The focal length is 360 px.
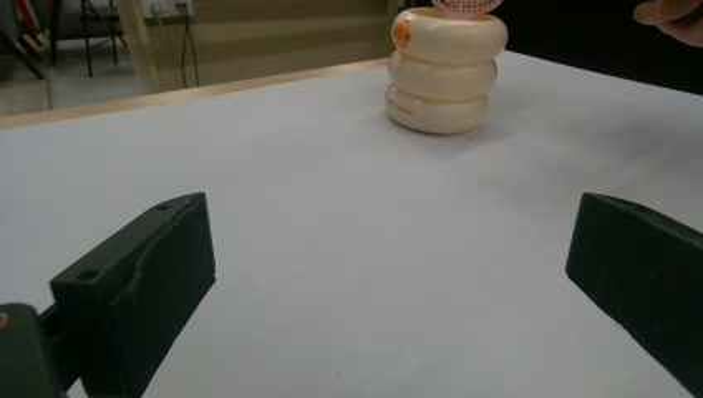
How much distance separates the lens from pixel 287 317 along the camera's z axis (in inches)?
6.59

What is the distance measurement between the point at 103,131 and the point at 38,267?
173 mm

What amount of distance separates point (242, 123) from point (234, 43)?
1280mm

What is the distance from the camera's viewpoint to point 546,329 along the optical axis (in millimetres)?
168

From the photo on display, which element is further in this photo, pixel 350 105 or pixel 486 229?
pixel 350 105

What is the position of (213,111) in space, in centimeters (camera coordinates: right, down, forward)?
(-14.2, -8.9, 36.7)

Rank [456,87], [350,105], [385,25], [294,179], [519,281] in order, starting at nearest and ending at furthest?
1. [519,281]
2. [294,179]
3. [456,87]
4. [350,105]
5. [385,25]

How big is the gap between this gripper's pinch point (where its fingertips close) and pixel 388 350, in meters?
0.077

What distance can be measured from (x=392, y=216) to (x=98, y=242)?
17.3cm

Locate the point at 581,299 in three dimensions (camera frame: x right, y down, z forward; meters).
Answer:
(0.118, 0.052, 0.184)

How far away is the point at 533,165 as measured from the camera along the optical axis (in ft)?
0.991

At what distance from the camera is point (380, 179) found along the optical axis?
0.271 meters

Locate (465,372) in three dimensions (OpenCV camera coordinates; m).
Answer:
(0.047, 0.072, 0.149)

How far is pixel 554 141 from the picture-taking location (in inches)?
13.44

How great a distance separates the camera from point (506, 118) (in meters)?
0.387

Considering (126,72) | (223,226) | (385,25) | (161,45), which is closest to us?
(223,226)

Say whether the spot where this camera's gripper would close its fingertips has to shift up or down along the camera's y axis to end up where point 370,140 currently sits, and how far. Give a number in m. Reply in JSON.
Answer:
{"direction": "up", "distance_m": 0.056}

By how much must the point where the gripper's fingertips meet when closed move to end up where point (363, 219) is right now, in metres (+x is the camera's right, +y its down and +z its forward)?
(-0.002, 0.011, 0.118)

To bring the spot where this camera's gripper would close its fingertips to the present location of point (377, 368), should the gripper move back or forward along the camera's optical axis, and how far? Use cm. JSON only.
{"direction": "forward", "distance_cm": 3.7}

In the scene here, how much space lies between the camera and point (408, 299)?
7.05 inches

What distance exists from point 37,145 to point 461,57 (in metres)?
0.356

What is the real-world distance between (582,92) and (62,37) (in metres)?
3.566

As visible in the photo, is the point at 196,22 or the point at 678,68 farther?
the point at 196,22

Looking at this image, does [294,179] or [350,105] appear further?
[350,105]

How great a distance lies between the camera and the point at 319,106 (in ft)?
1.285

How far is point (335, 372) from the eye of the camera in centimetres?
14.6

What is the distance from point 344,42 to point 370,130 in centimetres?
147.2
